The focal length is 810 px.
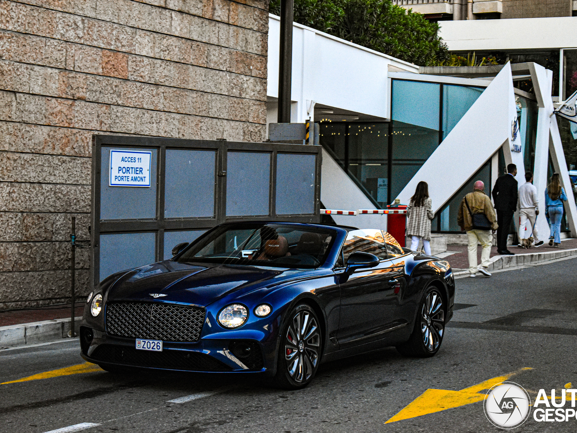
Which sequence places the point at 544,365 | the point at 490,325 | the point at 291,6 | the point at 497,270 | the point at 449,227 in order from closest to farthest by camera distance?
the point at 544,365, the point at 490,325, the point at 291,6, the point at 497,270, the point at 449,227

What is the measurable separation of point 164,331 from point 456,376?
2624mm

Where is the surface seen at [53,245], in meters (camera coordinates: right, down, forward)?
(-3.25, 0.40, 11.13)

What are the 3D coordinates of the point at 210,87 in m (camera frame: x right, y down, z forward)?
(-1.31, -2.16, 13.48)

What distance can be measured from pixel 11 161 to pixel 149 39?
313 centimetres

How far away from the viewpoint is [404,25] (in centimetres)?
3166

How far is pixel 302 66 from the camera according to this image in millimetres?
20835

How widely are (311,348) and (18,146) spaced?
19.8ft

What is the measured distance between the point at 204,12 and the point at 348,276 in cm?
763

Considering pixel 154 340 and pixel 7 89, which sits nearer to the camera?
pixel 154 340

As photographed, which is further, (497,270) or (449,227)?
(449,227)

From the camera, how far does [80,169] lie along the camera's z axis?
11507mm

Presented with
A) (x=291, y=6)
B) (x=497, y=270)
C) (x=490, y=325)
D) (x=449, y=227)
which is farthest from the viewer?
(x=449, y=227)

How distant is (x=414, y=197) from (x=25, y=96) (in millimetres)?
7906

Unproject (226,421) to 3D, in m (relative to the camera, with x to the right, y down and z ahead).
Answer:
(-0.41, 1.34, 5.28)

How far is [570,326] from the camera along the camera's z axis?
987cm

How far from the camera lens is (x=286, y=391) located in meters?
6.19

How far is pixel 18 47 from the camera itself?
10.6 meters

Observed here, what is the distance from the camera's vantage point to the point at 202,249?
7.51m

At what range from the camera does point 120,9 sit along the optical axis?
39.3ft

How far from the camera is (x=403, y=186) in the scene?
82.2 ft

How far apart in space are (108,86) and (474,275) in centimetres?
812

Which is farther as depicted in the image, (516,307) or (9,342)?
(516,307)
